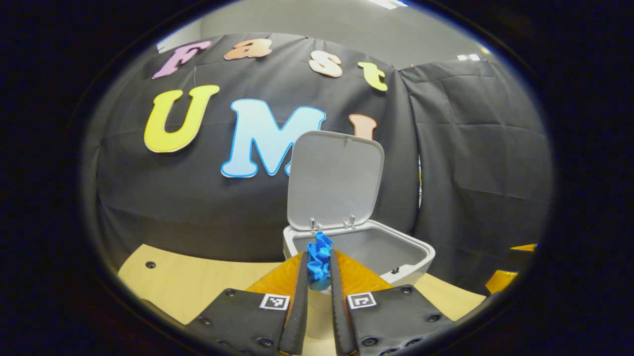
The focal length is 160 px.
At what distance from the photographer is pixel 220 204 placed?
1.604ft

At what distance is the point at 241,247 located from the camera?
52.0 centimetres

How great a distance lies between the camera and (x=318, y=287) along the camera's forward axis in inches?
4.23

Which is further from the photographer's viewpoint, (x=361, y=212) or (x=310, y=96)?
(x=310, y=96)

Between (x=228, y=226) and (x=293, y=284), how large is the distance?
53.3cm

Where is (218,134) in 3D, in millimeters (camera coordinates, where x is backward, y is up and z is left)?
(-480, 199, 360)

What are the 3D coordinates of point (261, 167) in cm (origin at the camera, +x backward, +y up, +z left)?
(-55.1, 5.7, 19.6)

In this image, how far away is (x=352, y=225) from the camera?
34.7 centimetres

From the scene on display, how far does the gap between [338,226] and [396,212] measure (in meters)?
0.646

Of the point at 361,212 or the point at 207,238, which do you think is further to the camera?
the point at 207,238

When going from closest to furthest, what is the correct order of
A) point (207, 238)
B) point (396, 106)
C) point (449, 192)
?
point (207, 238), point (449, 192), point (396, 106)

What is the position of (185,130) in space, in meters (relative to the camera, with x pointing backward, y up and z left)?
(-0.421, 0.220, 0.493)

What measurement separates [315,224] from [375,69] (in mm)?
1222

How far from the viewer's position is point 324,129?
2.285 feet

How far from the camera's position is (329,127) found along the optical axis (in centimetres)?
70.7

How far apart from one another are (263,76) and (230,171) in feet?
1.702

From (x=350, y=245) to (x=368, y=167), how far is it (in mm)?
215

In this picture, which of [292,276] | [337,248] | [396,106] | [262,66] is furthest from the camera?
[396,106]

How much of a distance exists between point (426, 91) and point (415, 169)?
0.745 m

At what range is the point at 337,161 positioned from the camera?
0.323 m

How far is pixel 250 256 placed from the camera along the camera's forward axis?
0.533 meters

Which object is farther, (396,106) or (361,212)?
(396,106)

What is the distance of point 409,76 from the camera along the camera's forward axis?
902 mm
